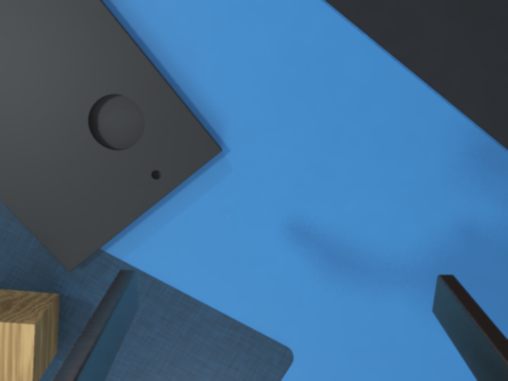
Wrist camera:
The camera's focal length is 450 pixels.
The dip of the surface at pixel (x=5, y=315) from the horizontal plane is 90°.
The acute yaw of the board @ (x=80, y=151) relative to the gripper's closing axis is 51°.
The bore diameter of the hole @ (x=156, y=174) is 0.6 cm.
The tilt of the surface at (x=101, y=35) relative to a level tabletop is 0°.
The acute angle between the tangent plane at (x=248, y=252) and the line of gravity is 90°.
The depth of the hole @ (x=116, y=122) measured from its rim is 0.7 cm.
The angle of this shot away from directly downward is 12°.
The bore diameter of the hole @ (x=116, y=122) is 3.3 cm.
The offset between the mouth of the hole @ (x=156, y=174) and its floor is 0.7 cm.
